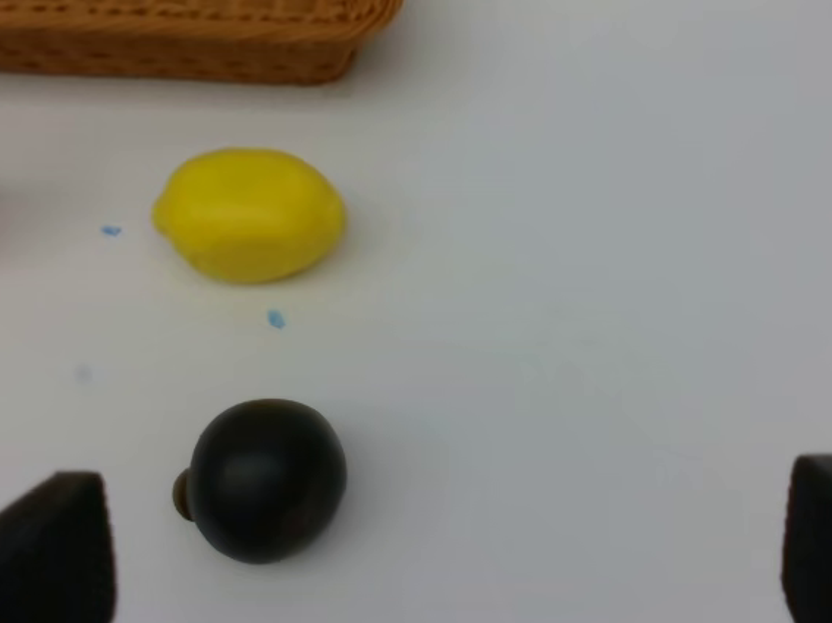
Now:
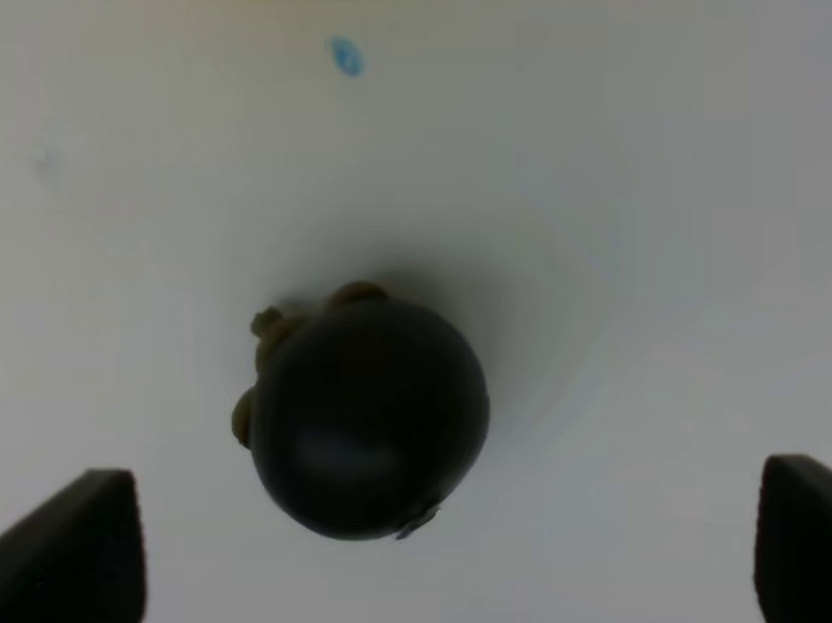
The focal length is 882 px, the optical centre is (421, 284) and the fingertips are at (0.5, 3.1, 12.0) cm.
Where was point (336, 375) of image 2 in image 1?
[246, 426]
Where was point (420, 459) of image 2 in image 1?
[297, 475]
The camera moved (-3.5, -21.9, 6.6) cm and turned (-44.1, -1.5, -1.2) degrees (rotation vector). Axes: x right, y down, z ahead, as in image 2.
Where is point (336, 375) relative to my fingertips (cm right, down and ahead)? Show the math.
Same point in image 1: (246, 426)
Lens distortion: small
Corrected for the turn = (246, 426) rotated by (44.1, 1.5, 1.2) degrees = (243, -336)
Parallax in y = -336 − 375 = -711 px
Pixels from centre = -336 − 284 = -620 px
Depth = (focal length × move down − pixels from centre × move ahead) / parallax = (882 × (-21.9) − (-620) × 6.6) / (-711) = (-19315.8 − (-4092)) / (-711) = -15223.8 / (-711) = 21.4 cm
Right of the camera = (x − centre x) × depth / focal length = (336 − 421) × 21.4 / 882 = -2.1 cm
Down from the camera = (y − centre y) × depth / focal length = (375 − 284) × 21.4 / 882 = 2.2 cm
Offset = (right, down, depth) − fingertips = (-2.1, 2.2, 21.4) − (0.5, 3.1, 12.0) = (-2.6, -0.9, 9.4) cm
Between the fingers? no
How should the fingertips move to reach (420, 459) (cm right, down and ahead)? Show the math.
Same point in image 1: (297, 475)
Lens distortion: small
Corrected for the turn = (297, 475) rotated by (44.1, 1.5, 1.2) degrees = (308, -267)
Parallax in y = -267 − 459 = -726 px
Pixels from centre = -267 − 284 = -551 px
Depth = (focal length × move down − pixels from centre × move ahead) / parallax = (882 × (-21.9) − (-551) × 6.6) / (-726) = (-19315.8 − (-3636.6)) / (-726) = -15679.2 / (-726) = 21.6 cm
Right of the camera = (x − centre x) × depth / focal length = (420 − 421) × 21.6 / 882 = 0.0 cm
Down from the camera = (y − centre y) × depth / focal length = (459 − 284) × 21.6 / 882 = 4.3 cm
Offset = (right, down, depth) − fingertips = (0.0, 4.3, 21.6) − (0.5, 3.1, 12.0) = (-0.5, 1.2, 9.6) cm
Between the fingers? no
